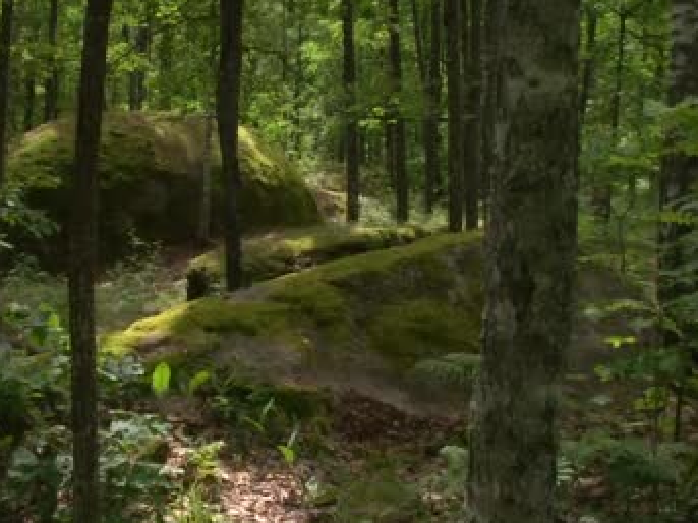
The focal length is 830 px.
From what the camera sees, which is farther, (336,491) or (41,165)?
(41,165)

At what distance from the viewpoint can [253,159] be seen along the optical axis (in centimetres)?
1753

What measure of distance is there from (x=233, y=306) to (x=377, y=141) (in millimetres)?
28725

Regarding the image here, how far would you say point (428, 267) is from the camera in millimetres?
9490

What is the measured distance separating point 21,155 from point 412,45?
20374 millimetres

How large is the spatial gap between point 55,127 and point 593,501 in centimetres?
1364

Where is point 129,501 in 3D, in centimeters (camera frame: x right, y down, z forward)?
(-138, 152, 516)

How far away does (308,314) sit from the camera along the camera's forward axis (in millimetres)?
8342

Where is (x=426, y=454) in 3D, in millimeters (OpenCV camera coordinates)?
(617, 1576, 6954)

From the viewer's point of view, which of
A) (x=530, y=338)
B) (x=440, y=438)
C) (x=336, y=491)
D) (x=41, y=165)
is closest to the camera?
(x=530, y=338)

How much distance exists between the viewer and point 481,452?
13.1 feet

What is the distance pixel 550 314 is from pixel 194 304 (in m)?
5.10

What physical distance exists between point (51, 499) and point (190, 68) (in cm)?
812

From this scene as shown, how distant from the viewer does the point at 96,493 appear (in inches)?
180

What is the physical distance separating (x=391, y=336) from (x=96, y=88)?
4.94 metres

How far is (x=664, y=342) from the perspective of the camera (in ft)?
21.2

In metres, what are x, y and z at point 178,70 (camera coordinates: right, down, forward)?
(-2.48, -2.78, 11.83)

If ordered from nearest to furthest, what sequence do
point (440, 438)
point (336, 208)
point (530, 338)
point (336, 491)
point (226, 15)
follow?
point (530, 338), point (336, 491), point (440, 438), point (226, 15), point (336, 208)

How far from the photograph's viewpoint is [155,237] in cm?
1662

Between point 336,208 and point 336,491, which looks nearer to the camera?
point 336,491

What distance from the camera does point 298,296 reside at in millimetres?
8615

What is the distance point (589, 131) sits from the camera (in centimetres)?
603

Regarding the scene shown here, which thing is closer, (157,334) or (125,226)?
(157,334)
